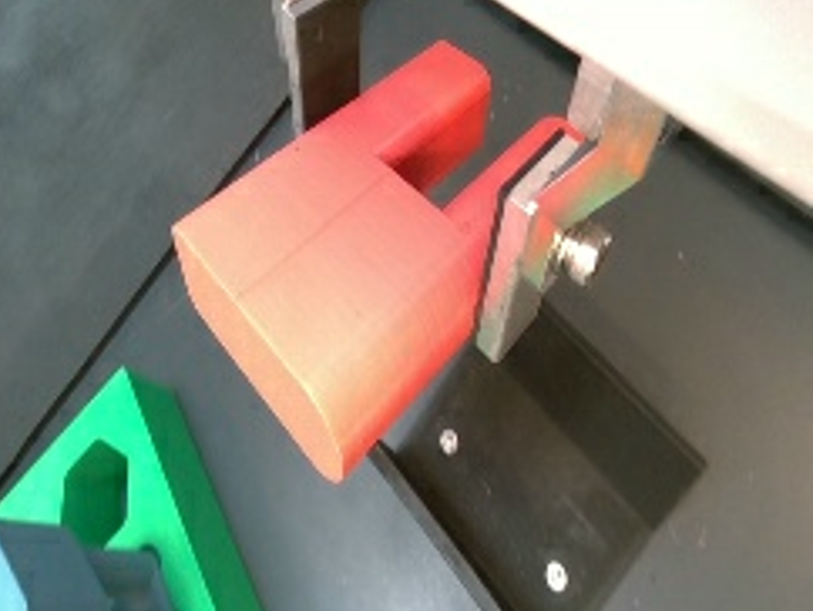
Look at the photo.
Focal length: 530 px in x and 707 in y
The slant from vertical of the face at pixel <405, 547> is 90°.
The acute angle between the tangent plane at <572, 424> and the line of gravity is 40°.
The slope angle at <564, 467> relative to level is 1°.
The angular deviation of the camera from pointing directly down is 25°.
